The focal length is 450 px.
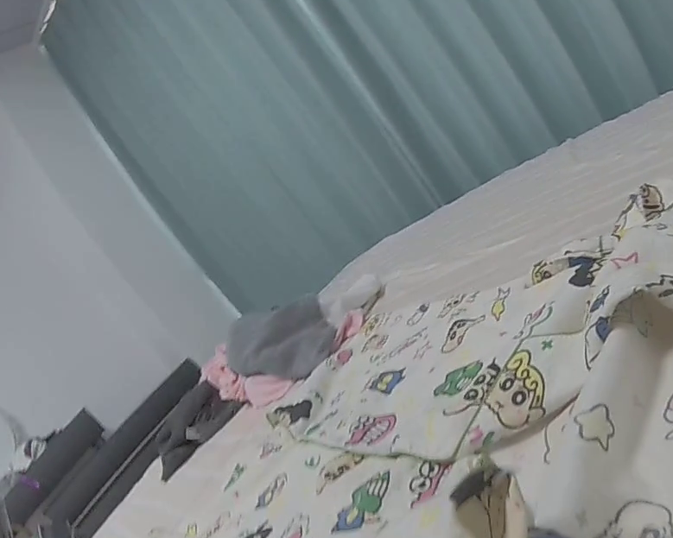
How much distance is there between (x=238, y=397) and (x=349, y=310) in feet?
0.872

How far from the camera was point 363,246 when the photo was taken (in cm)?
221.1

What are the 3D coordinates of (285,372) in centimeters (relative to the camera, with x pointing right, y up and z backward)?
(-8.6, -16.2, -73.6)

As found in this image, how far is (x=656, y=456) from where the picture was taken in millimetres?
142

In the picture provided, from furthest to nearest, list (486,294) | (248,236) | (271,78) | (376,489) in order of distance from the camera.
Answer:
(248,236) → (271,78) → (486,294) → (376,489)

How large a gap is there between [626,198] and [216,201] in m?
2.421

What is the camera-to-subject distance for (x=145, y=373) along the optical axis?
2.912 meters

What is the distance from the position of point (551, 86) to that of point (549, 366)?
4.899 ft

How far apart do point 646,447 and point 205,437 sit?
2.913 ft

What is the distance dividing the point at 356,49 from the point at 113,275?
186.2 centimetres

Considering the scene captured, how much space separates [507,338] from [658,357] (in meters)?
0.152

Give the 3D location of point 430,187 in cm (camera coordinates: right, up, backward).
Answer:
(36.9, 33.8, -185.2)

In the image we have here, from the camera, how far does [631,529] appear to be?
0.120m

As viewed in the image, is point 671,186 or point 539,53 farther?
point 539,53

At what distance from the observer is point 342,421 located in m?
0.418

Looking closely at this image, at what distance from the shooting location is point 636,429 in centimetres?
15.8

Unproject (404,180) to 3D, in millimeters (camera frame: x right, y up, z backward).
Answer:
(269, 373, -1906)

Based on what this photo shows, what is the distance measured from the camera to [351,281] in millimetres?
1390

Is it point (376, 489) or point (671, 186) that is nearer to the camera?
point (376, 489)

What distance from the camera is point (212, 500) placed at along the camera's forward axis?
1.708ft

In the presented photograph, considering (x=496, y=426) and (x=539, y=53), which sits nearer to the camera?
(x=496, y=426)

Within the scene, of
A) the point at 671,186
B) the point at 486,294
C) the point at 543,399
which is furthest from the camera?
the point at 486,294

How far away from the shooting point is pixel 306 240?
2409 millimetres
